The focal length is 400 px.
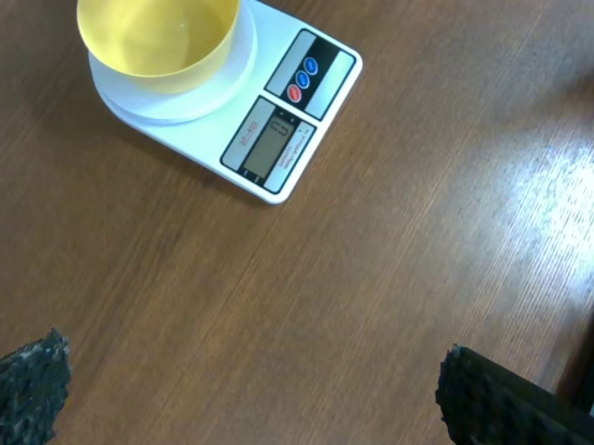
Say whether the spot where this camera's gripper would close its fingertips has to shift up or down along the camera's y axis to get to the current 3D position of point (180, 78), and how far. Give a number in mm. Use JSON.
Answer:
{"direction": "up", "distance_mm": 136}

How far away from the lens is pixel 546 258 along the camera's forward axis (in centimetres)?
33.7

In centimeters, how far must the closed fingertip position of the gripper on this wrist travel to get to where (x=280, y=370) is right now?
23.1

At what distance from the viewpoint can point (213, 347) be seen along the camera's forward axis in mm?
313

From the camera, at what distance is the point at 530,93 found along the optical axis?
36.7 centimetres

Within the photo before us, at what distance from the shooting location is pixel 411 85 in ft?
1.198

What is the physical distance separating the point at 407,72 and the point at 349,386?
10.71 inches

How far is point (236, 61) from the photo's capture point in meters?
0.323

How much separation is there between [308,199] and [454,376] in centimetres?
25.1

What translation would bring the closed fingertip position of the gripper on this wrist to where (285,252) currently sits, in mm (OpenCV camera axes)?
(-1, -9, 236)

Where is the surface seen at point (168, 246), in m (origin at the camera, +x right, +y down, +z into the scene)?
(-0.108, 0.020, 0.328)

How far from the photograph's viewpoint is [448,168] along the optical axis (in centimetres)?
35.0

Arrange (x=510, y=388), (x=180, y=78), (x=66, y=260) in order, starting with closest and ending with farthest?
(x=510, y=388)
(x=180, y=78)
(x=66, y=260)

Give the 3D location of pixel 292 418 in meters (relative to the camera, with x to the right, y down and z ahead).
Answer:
(-0.004, 0.149, 0.304)

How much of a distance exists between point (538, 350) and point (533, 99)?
0.210m

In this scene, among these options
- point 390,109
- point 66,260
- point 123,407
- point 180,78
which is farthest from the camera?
point 390,109

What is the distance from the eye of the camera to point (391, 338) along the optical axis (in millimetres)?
319

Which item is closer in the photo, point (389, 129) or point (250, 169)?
point (250, 169)

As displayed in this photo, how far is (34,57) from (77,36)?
46 mm

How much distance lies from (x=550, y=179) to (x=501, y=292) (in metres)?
0.105

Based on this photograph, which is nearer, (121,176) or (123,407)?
(123,407)

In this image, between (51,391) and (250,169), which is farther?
(250,169)

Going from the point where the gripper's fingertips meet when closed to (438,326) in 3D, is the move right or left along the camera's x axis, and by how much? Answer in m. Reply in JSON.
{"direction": "right", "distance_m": 0.119}

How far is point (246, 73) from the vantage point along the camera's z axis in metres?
0.329

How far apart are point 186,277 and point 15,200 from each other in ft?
0.561

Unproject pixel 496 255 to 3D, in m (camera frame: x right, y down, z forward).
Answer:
(0.159, 0.026, 0.336)

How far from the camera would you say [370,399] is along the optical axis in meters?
0.309
